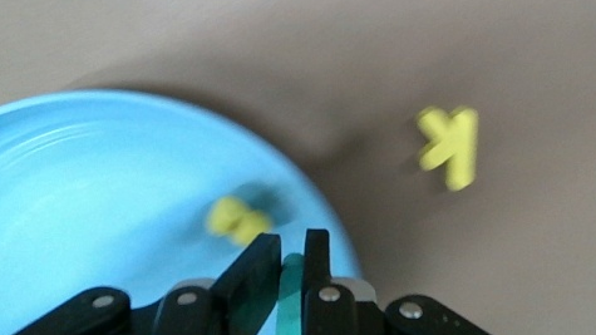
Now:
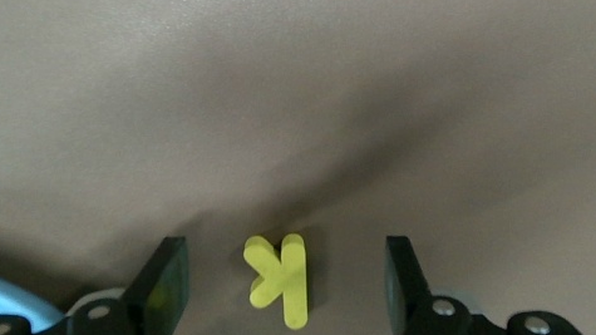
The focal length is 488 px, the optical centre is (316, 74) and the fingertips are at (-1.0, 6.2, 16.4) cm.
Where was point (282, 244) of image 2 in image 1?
[452, 114]
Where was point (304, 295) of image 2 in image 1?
[467, 161]
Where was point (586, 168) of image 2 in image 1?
out of view
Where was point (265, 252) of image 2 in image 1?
[437, 121]
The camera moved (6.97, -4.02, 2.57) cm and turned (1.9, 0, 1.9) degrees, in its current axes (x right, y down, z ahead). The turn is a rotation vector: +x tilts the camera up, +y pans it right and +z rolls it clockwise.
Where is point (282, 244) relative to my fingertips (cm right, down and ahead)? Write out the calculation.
Same point in image 1: (452, 114)
Lens distortion: small
Without the rotation = (452, 114) rotated by (-1.9, 0, -1.9) degrees = (454, 126)
Disparity in x = 454 - 282 = 172 px
Pixels from centre = 454 - 316 = 138 px
Depth = (focal length * move right - pixels from centre * move ahead) / disparity = (488 * 6.97 - 138 * 2.57) / 172 = (3401.36 - 354.66) / 172 = 3046.7 / 172 = 17.7 cm
Right of the camera = (x - centre x) * depth / focal length = (282 - 316) * 17.7 / 488 = -1.2 cm
Down from the camera = (y - centre y) * depth / focal length = (244 - 74) * 17.7 / 488 = 6.2 cm
Offset = (right, down, depth) - fingertips = (-1.2, 6.2, 17.7) - (-1.0, 6.2, 16.4) = (-0.2, 0.0, 1.3) cm
Between the fingers? maybe
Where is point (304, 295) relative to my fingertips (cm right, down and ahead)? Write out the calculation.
Same point in image 1: (467, 161)
Lens distortion: small
Without the rotation = (467, 161) rotated by (-1.9, 0, -1.9) degrees = (471, 173)
Disparity in x = 471 - 304 = 167 px
Pixels from centre = 471 - 316 = 155 px
Depth = (focal length * move right - pixels from centre * move ahead) / disparity = (488 * 6.97 - 155 * 2.57) / 167 = (3401.36 - 398.35) / 167 = 3003.01 / 167 = 18.0 cm
Right of the camera = (x - centre x) * depth / focal length = (304 - 316) * 18.0 / 488 = -0.4 cm
Down from the camera = (y - centre y) * depth / focal length = (295 - 74) * 18.0 / 488 = 8.2 cm
Offset = (right, down, depth) - fingertips = (-0.4, 8.2, 18.0) - (-1.0, 6.2, 16.4) = (0.6, 2.0, 1.6) cm
Between the fingers? no
